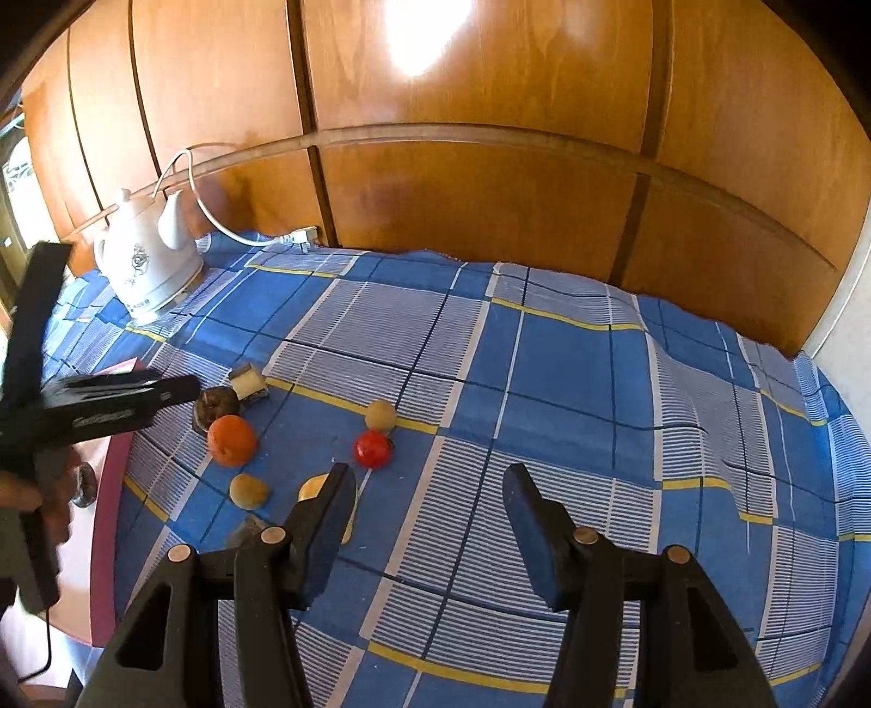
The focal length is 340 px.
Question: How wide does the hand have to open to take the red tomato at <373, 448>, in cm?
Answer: 2.7 centimetres.

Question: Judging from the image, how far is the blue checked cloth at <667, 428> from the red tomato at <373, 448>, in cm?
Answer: 22.7 centimetres.

